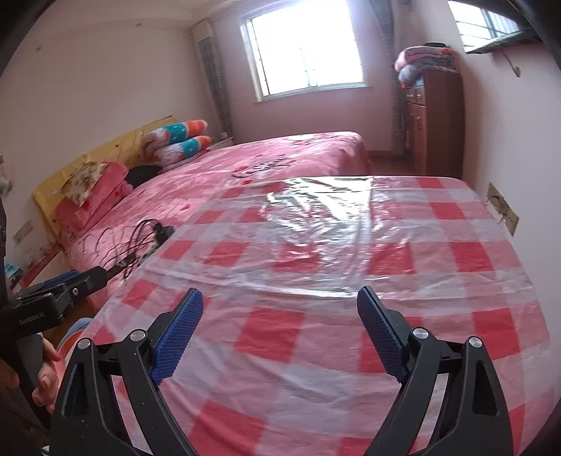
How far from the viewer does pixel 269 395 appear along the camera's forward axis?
0.442ft

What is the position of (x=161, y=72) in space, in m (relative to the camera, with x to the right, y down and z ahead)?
(-1.547, -2.051, 1.867)

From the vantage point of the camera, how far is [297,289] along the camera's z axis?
227 mm

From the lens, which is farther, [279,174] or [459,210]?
[279,174]

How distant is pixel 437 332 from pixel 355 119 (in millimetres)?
2600

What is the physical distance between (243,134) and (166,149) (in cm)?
140.2

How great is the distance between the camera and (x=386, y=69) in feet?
5.459

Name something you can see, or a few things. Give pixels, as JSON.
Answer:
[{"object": "wall socket", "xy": [501, 207]}]

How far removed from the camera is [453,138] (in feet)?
3.325

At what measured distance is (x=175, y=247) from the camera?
36.6 centimetres

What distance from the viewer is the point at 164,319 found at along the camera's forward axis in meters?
0.080

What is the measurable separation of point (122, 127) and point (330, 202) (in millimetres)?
2471

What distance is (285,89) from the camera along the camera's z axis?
7.869 ft

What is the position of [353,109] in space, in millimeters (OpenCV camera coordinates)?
(841, -1427, 2137)

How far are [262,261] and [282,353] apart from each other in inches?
5.24

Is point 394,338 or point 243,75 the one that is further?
point 243,75

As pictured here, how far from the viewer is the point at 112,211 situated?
1226 mm

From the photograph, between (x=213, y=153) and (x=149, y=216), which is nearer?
(x=149, y=216)
